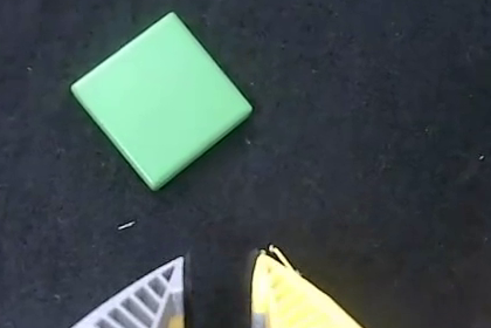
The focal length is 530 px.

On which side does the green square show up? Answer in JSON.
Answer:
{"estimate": "left"}
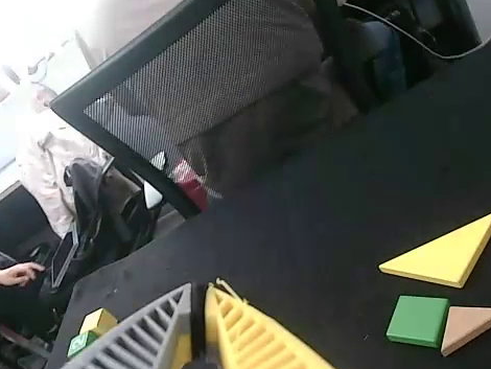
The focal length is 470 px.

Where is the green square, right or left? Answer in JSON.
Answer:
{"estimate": "right"}
